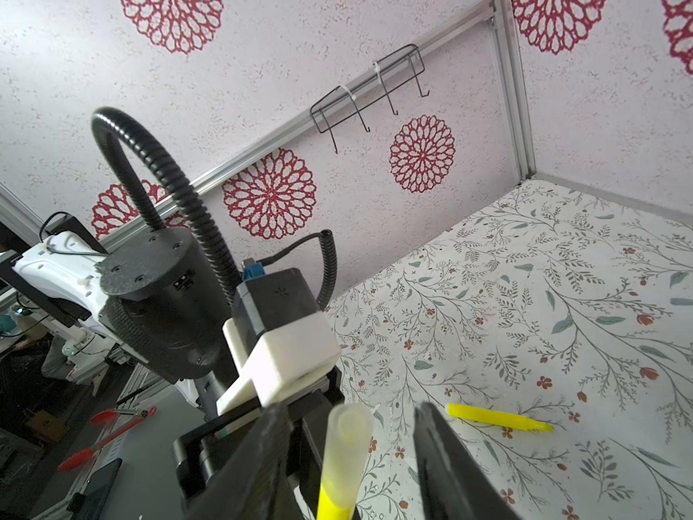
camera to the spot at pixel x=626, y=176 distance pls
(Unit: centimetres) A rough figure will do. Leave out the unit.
53
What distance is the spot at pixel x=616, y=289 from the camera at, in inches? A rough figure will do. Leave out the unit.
16
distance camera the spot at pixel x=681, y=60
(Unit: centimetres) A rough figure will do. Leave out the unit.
38
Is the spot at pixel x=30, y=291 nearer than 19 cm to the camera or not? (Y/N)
N
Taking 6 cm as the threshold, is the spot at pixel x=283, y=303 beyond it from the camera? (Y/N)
Y
